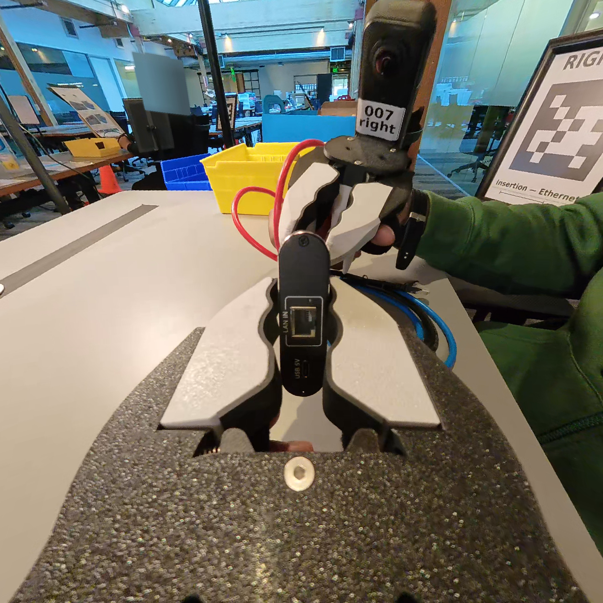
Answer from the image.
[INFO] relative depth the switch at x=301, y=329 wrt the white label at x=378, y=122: -10.2 cm
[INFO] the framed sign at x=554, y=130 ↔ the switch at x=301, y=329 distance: 72.3 cm
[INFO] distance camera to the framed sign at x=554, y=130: 50.0 cm
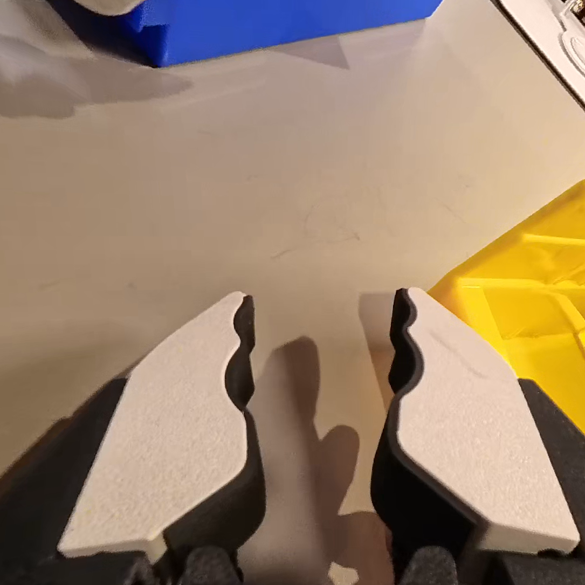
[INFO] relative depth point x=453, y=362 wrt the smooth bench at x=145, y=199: -9.4 cm
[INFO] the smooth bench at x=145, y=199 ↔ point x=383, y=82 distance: 19.6 cm
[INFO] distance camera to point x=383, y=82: 30.1 cm
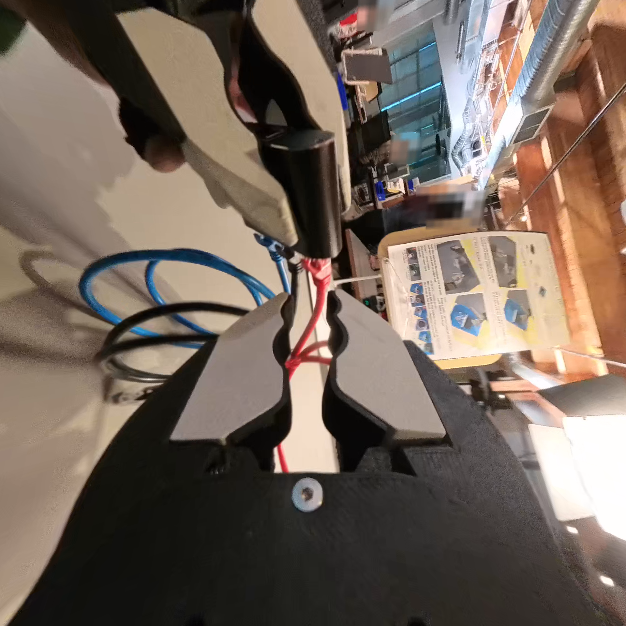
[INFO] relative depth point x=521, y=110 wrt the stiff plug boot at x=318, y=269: 311.3 cm
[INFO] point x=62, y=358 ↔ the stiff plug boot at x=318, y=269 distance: 18.4 cm
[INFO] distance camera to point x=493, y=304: 59.6 cm
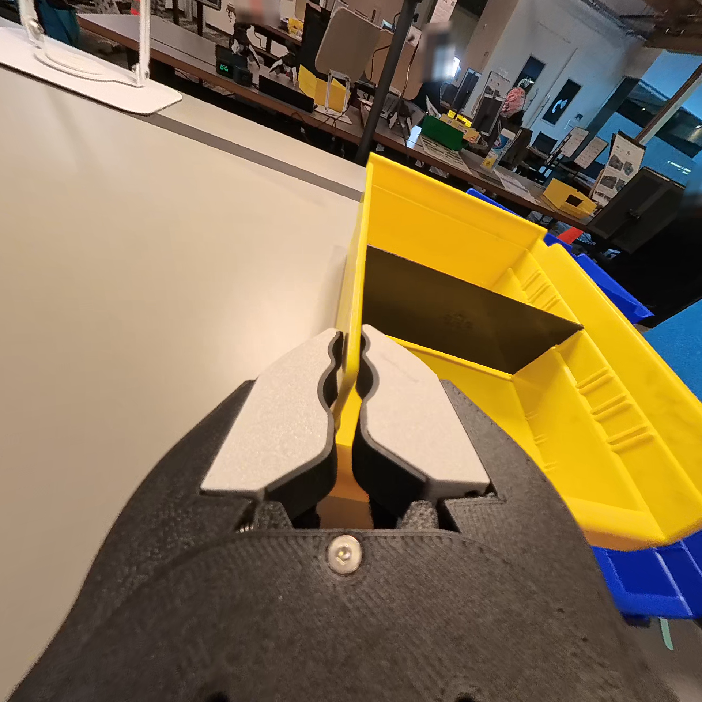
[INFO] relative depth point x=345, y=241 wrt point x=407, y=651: 33.3 cm
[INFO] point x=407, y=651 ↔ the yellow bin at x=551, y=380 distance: 26.7 cm
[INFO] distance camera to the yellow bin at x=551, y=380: 25.1 cm
